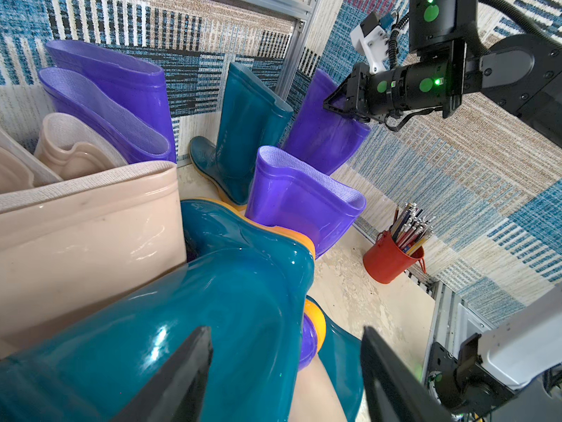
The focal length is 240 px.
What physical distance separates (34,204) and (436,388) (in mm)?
622

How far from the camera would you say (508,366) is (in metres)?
0.342

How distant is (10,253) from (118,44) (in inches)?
15.83

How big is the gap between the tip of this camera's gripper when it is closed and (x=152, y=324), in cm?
11.4

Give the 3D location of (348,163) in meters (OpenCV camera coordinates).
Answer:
(0.220, -0.146, 0.762)

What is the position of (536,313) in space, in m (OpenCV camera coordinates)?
(0.349, 0.131, 0.313)

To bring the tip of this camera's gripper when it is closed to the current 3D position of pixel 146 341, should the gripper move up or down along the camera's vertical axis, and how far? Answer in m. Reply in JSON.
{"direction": "down", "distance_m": 0.029}

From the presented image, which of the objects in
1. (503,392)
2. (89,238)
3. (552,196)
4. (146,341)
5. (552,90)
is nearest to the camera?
(146,341)

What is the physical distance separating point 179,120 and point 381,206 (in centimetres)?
62.9

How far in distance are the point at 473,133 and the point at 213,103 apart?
25.58 inches

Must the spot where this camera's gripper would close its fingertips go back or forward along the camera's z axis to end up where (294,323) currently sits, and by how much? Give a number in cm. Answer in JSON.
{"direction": "forward", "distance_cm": 11.5}

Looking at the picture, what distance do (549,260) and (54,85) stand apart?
94.4 cm

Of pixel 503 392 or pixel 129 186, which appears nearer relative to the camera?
pixel 129 186

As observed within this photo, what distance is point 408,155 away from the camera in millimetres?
641

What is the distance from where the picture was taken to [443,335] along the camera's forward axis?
58.1 centimetres

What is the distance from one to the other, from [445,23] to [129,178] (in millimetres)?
367

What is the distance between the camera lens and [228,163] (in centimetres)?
56.7

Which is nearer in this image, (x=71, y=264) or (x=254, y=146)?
(x=71, y=264)

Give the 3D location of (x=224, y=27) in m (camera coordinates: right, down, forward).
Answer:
(-0.126, -0.388, 0.526)

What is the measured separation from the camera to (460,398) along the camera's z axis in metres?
0.394

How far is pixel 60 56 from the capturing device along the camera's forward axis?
283 mm

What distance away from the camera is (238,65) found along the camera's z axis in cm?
46.7

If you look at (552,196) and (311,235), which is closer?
(311,235)

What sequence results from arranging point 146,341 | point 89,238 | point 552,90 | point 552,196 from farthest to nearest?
point 552,196 → point 552,90 → point 89,238 → point 146,341

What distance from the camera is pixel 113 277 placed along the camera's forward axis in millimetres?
195

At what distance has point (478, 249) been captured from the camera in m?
0.620

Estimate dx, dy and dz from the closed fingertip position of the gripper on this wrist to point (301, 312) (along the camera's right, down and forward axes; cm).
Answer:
(1.7, 4.4, 13.5)
